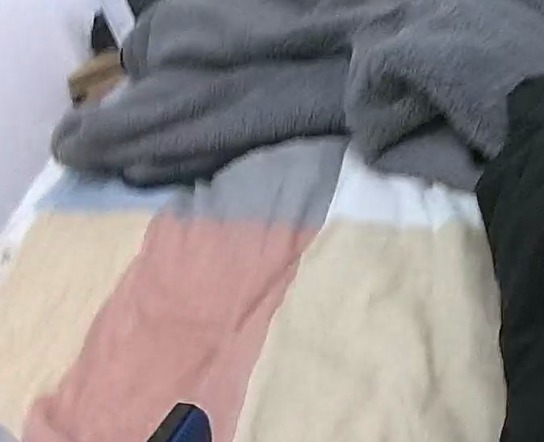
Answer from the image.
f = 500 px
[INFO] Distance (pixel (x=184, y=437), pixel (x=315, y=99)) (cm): 35.5
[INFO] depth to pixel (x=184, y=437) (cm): 9.9
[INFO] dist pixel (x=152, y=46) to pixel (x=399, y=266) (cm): 47.5
